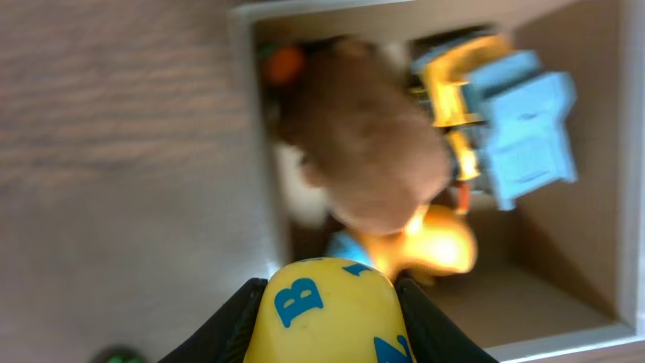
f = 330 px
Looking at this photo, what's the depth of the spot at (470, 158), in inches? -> The camera is 8.3 in from the spot at (470, 158).
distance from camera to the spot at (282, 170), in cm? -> The depth is 24.4 cm.
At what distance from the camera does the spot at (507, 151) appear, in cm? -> It's 18.5 cm away.
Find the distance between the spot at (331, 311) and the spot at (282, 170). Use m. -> approx 0.177 m
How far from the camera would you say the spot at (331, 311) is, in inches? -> Depth: 2.9 in.
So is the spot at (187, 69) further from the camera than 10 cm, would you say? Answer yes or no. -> yes
